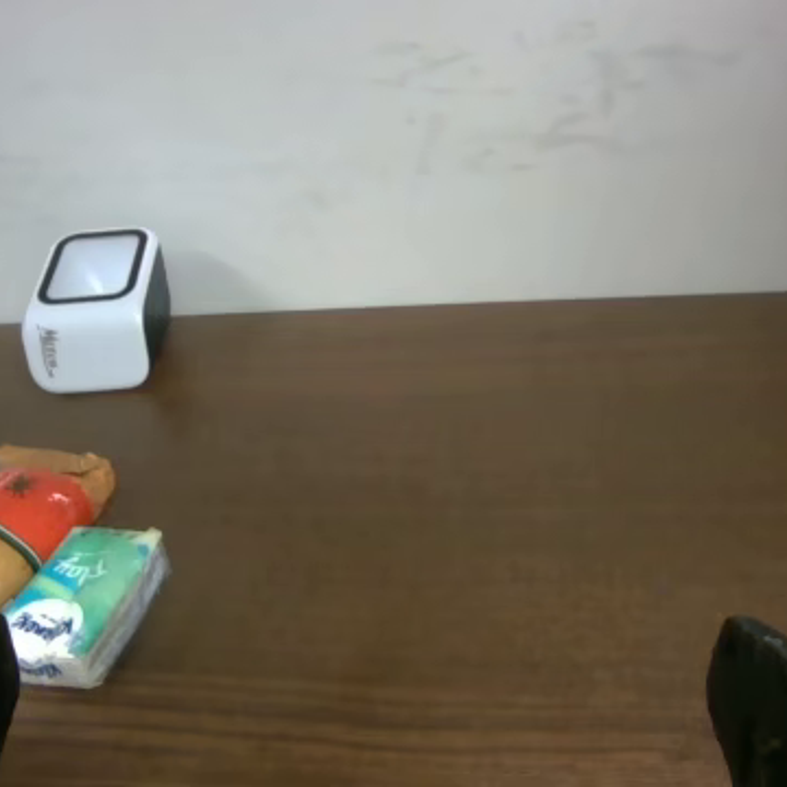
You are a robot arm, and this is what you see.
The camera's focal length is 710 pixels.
**What is the depth gap between the gripper fingertips and the teal packet located at (x=75, y=613), along the approach direction only?**
The teal packet located at (x=75, y=613): 0.16 meters.

**Do I correct left or right to get aligned with the teal packet located at (x=75, y=613)?**
The teal packet located at (x=75, y=613)? left.

